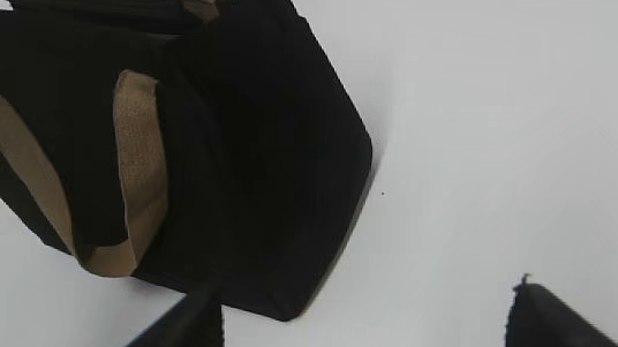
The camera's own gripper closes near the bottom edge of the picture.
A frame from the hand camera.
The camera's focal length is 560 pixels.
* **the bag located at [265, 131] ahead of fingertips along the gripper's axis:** 21.2 cm
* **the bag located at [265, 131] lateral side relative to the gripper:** left
